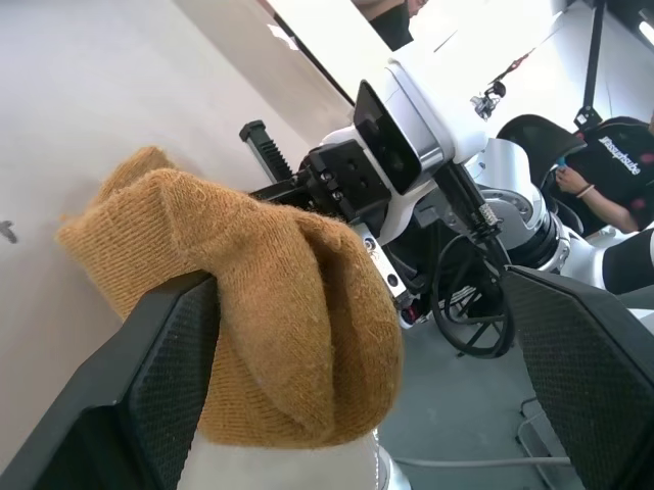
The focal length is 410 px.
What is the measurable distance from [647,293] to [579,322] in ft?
0.936

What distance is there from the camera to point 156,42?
29.0cm

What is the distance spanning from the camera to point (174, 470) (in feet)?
0.228

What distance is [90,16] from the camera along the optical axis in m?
0.245

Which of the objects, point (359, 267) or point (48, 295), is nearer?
point (359, 267)

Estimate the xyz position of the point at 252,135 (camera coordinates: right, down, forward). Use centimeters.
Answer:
(-3.9, -6.3, 22.4)

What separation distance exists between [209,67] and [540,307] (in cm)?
32.9

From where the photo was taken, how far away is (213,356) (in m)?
0.090

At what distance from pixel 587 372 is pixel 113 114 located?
226 mm

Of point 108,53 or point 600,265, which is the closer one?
point 108,53

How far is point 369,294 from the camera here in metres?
0.094

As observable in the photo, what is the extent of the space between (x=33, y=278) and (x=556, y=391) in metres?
0.149

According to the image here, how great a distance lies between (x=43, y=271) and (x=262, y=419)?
91 mm

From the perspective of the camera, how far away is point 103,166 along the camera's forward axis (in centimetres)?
18.2

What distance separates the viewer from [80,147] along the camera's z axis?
0.583ft

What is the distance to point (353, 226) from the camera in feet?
0.622

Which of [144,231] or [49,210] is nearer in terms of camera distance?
[144,231]

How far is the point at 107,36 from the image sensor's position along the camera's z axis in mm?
248

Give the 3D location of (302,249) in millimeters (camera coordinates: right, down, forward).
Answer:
(-5, 0, 91)

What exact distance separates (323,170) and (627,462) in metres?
0.150

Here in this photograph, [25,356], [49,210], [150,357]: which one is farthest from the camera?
[49,210]

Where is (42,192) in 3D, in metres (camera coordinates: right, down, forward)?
(-0.105, -0.021, 0.151)

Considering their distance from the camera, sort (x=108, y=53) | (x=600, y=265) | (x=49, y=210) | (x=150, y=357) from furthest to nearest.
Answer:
1. (x=600, y=265)
2. (x=108, y=53)
3. (x=49, y=210)
4. (x=150, y=357)
